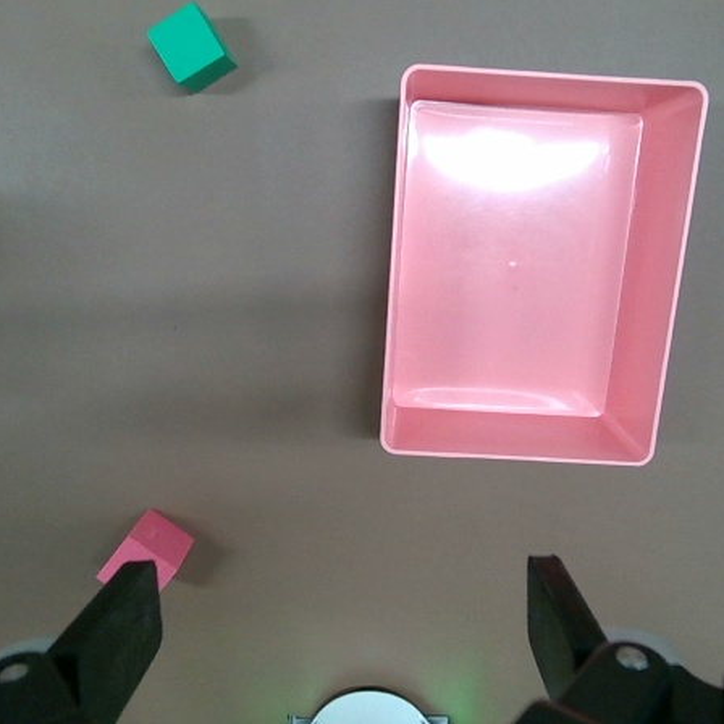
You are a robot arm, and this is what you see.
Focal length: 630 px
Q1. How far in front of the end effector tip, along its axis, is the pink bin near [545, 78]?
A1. ~34.4 cm

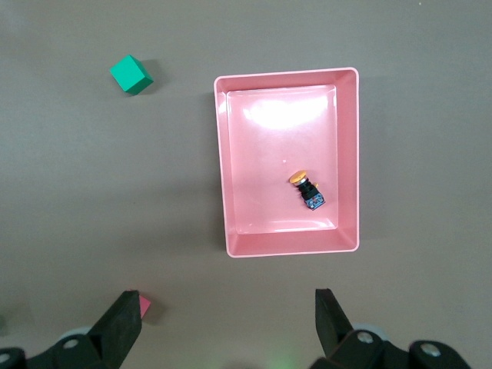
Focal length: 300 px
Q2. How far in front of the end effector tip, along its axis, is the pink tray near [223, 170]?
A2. ~36.6 cm

